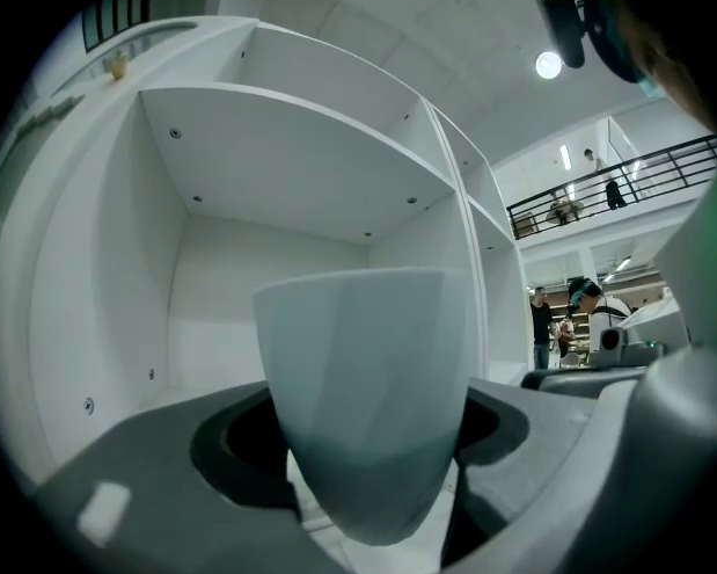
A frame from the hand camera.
The camera's distance to the surface at (499, 358) is greater than its distance to the surface at (424, 219) by 3.3 inches.
The real-world distance between the surface at (476, 200) and the cup at (361, 397) is approximately 24.1 inches.
In the real scene, the surface at (256, 184) and the surface at (424, 219) are separated by 10.1 inches, point to point.
Relative to the camera, the surface at (466, 260) sits at a depth of 7.8 inches.
